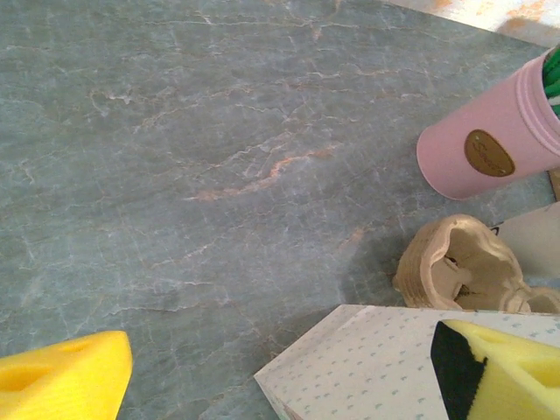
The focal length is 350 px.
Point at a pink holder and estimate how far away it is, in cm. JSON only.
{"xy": [500, 139], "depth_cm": 32.8}
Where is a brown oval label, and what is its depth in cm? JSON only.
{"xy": [488, 157], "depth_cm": 34.8}
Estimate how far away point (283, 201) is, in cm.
36.0
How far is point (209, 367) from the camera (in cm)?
29.8
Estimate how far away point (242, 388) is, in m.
0.30
